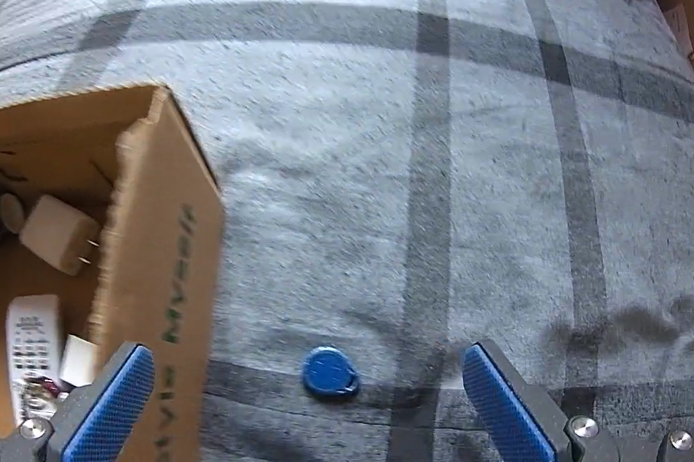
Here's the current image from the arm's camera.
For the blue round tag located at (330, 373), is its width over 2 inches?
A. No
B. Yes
A
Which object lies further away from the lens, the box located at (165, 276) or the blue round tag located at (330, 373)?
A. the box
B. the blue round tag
B
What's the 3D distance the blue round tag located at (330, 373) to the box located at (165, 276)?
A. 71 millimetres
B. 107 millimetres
B
